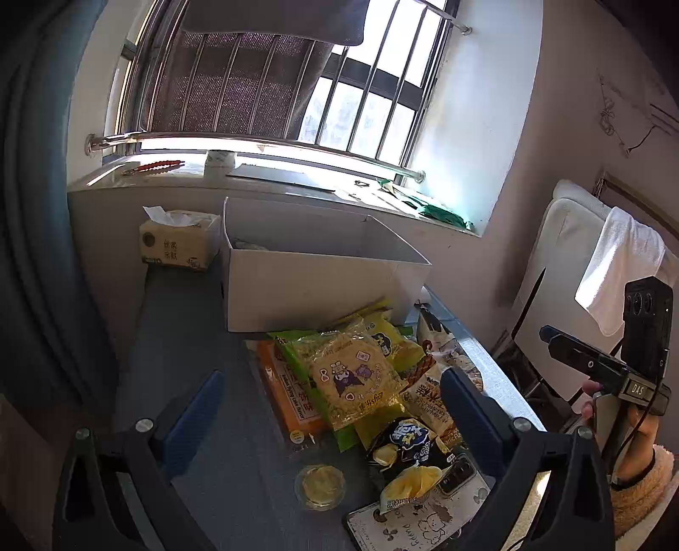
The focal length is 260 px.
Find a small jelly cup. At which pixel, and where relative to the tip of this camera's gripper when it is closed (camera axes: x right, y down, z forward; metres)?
(319, 485), offset (-0.013, 0.130, 0.048)

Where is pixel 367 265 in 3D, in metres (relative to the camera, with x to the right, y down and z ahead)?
(0.042, -0.035, 0.328)

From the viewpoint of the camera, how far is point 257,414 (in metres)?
0.235

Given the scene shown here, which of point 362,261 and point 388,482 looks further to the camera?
point 362,261

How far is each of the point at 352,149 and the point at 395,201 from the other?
0.322 meters

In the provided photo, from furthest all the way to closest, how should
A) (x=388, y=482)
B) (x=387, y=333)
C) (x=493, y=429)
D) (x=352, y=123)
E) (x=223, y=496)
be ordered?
(x=352, y=123), (x=387, y=333), (x=388, y=482), (x=223, y=496), (x=493, y=429)

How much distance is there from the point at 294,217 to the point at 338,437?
37.7 cm

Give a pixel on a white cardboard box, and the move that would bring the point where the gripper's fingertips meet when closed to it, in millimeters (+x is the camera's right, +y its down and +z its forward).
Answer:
[305,288], offset (-35, -41, 185)

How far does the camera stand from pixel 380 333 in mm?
311

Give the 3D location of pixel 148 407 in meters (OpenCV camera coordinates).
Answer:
(-0.187, 0.115, 0.194)

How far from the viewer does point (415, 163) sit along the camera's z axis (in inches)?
42.13

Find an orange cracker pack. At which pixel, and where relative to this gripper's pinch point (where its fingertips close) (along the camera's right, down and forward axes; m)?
(288,394), offset (-0.047, 0.070, 0.122)

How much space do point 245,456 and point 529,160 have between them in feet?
3.458

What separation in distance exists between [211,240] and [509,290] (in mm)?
1201

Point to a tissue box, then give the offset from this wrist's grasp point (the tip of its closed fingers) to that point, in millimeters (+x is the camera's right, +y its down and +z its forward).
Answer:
(180,242), offset (-250, -119, 236)

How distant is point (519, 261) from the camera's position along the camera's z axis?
918 millimetres

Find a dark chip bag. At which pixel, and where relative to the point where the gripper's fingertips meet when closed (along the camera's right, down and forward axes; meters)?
(409,449), offset (0.064, 0.099, 0.058)

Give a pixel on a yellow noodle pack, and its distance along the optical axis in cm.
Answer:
(356, 377), 23.6 cm

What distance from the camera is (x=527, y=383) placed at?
101.2 cm

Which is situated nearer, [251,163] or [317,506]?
[317,506]

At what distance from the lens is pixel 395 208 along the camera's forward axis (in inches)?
26.26

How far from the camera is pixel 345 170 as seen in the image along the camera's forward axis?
1038 millimetres

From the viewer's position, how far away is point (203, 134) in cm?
69.6
